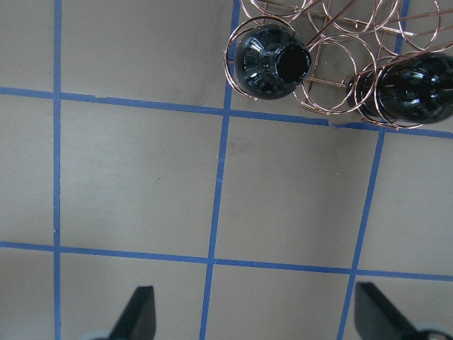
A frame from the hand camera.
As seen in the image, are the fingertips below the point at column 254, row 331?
no
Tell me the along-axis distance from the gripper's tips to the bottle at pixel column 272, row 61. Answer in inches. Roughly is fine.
3 inches
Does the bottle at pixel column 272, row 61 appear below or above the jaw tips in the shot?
above
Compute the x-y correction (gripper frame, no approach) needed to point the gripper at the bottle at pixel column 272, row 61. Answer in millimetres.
right by 20 millimetres and up by 125 millimetres
